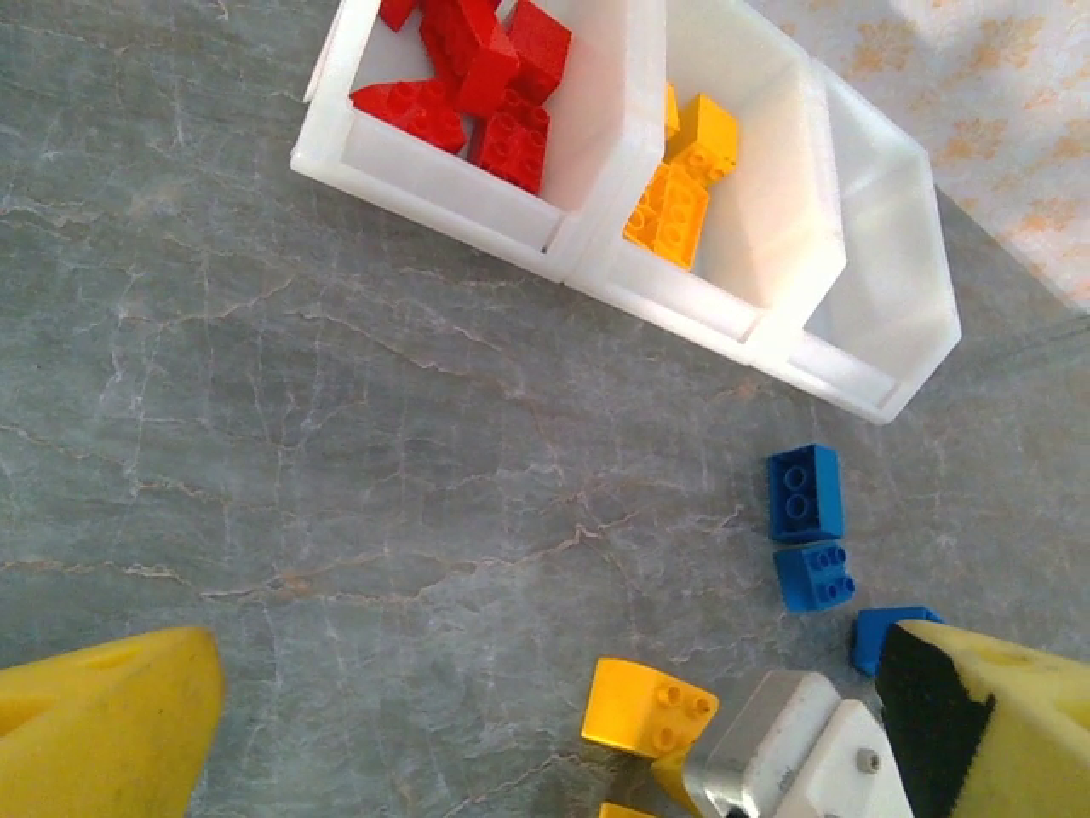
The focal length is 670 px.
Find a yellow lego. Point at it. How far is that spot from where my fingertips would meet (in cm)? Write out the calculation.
Where the fingertips would meet: at (545, 658), depth ≈ 9.4 cm
Yellow lego: at (649, 714), depth ≈ 26.7 cm
Forward = object depth − fingertip depth = 26.7 − 9.4 = 17.3 cm
Right of the fingertips ≈ 4.4 cm
Down from the fingertips ≈ 8.7 cm
Straight-line distance = √(forward² + right² + down²) = √(17.3² + 4.4² + 8.7²) = 19.9 cm
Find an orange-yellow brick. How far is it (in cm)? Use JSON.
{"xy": [665, 225], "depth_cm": 36.0}
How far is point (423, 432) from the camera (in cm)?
26.8
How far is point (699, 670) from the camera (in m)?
0.310
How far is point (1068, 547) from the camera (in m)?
0.568
